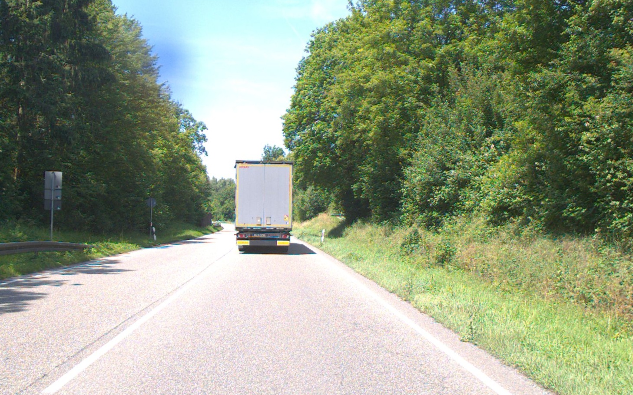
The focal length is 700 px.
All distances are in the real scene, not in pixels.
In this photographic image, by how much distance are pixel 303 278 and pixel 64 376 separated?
41.7 feet

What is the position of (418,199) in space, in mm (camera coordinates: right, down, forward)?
(4751, 104, 32910)

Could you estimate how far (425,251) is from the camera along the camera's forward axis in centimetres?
2826

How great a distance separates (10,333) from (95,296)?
185 inches

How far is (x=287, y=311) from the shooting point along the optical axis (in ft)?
39.0

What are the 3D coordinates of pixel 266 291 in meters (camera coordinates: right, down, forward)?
(-1.10, 1.96, 15.31)

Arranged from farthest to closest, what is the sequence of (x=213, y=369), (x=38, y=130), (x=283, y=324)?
(x=38, y=130), (x=283, y=324), (x=213, y=369)

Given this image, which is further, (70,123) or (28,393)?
(70,123)

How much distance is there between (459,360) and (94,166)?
121ft

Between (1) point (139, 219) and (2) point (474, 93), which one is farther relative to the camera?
(1) point (139, 219)

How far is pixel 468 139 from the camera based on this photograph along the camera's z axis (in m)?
28.0

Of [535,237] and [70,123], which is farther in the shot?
[70,123]

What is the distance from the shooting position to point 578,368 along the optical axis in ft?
22.6

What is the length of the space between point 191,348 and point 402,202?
2963 centimetres

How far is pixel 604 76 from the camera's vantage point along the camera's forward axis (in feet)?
52.1

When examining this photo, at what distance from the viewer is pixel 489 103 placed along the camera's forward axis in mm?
27806

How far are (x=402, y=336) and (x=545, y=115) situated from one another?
10.3 meters

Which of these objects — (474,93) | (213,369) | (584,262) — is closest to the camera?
(213,369)

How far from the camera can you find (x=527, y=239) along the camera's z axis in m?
19.5

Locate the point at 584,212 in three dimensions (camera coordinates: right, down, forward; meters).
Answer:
(6.31, 0.35, 16.76)

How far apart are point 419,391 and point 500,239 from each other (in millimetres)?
15946

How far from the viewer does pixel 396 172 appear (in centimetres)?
4224

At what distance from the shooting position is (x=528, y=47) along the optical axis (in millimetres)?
18675
